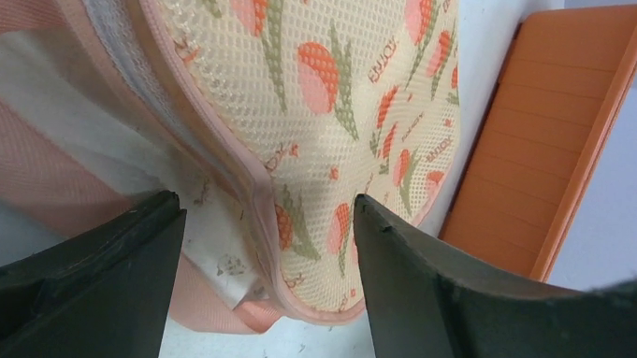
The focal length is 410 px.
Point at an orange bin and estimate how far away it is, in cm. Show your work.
Location: (577, 47)
Edges: (496, 89), (606, 136)
Apparent size = sqrt((606 - 496)^2 + (136 - 89)^2) = 120 px
Actual size ≈ 10.9 cm
Distance = focal length * actual size / apparent size = 410 * 10.9 / 120 = 37.2 cm
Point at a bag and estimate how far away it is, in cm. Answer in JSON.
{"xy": [263, 102], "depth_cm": 12.2}
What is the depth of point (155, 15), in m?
0.089
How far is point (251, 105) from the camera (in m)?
0.119
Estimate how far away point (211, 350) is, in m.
0.205
